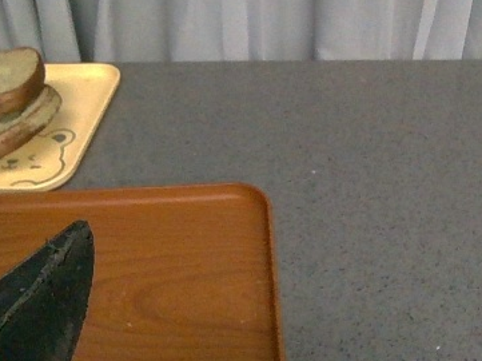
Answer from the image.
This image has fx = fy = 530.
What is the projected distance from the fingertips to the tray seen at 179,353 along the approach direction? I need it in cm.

about 14.4 centimeters

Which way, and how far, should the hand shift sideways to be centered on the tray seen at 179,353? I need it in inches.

left: 2.6 inches

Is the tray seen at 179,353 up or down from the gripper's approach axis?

down

